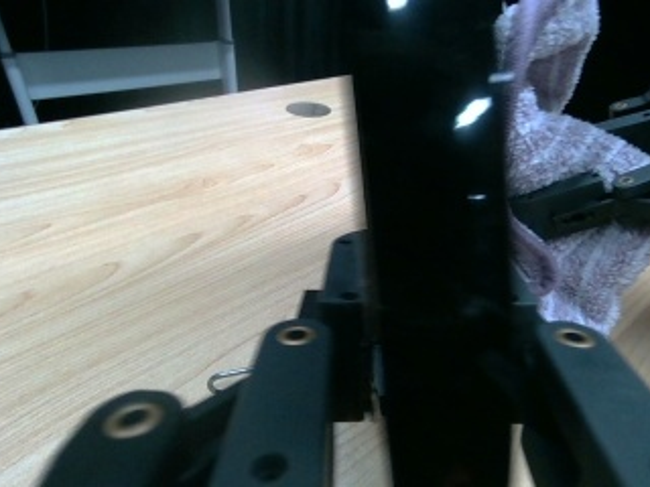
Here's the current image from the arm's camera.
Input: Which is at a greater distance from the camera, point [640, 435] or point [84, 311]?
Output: point [84, 311]
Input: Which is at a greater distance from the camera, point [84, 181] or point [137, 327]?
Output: point [84, 181]
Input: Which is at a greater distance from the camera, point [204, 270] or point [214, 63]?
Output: point [214, 63]
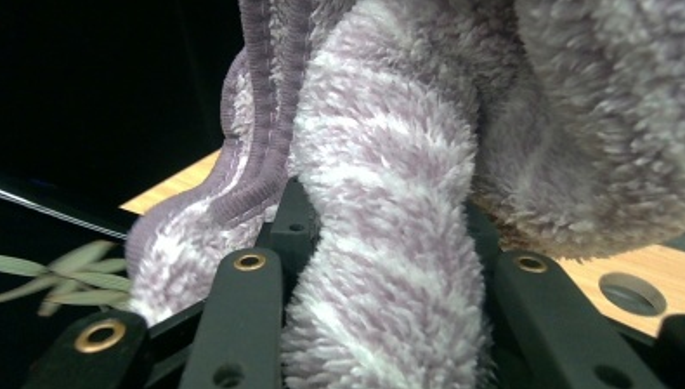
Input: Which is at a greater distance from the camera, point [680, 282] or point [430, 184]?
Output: point [680, 282]
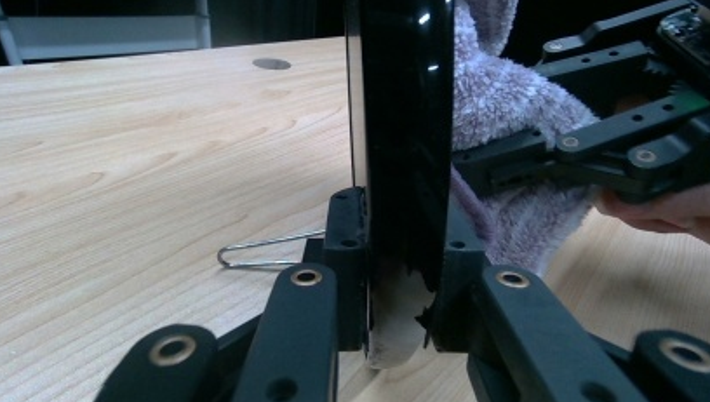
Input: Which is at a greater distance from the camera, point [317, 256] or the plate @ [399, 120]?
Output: point [317, 256]
